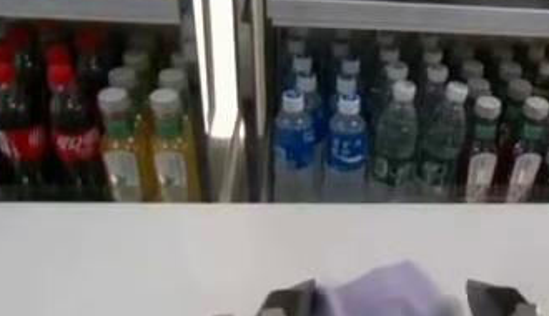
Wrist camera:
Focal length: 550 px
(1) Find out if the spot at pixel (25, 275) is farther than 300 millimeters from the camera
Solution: nope
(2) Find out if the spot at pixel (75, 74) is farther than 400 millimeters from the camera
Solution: yep
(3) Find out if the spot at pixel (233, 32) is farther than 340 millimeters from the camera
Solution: yep
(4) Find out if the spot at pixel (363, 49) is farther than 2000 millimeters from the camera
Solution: nope
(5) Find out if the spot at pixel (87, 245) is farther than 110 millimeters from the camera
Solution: yep
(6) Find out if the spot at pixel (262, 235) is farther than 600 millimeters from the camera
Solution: nope
